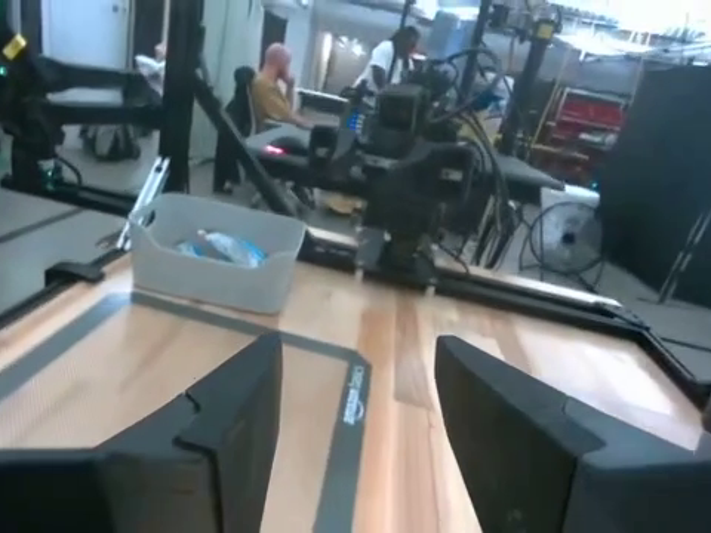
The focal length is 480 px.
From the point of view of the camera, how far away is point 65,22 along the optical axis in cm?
340.5

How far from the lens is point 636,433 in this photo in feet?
0.219

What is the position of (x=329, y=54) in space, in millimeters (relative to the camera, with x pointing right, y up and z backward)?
(-233, 1825, -4108)

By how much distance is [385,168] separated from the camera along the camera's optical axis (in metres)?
0.543

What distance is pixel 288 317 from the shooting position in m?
0.563

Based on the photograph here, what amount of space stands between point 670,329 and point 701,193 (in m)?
0.993

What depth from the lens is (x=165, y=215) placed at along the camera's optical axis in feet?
2.013

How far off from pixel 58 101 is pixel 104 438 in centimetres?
66.8

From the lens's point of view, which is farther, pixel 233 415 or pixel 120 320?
pixel 120 320

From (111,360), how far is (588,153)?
15.149 ft

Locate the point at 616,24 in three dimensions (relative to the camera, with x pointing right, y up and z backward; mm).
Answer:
(2106, 1965, -4057)

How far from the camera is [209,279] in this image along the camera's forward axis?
527mm

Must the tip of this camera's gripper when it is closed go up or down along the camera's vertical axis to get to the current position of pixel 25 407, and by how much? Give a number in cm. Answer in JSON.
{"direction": "down", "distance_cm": 8.7}

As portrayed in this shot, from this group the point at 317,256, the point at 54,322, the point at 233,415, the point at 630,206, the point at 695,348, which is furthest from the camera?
the point at 630,206

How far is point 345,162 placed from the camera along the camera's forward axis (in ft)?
1.762

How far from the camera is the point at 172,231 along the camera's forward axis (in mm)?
624

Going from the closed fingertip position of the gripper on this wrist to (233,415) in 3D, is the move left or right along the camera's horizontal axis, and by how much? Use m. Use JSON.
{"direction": "left", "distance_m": 0.018}

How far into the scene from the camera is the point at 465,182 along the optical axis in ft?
1.727

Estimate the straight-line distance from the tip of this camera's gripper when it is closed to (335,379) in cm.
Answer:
37.1

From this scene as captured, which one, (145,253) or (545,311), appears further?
(545,311)

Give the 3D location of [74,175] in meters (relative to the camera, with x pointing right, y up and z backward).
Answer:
(-0.493, 0.160, -0.798)

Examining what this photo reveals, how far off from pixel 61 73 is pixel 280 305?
56.9cm

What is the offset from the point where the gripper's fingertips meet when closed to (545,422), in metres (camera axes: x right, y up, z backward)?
(0.025, -0.003, 0.041)

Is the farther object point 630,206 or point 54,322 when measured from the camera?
point 630,206

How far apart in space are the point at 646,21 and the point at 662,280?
79.69 inches

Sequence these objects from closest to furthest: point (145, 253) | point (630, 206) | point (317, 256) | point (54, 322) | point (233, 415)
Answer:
point (233, 415)
point (54, 322)
point (145, 253)
point (317, 256)
point (630, 206)

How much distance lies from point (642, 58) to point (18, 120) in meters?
4.504
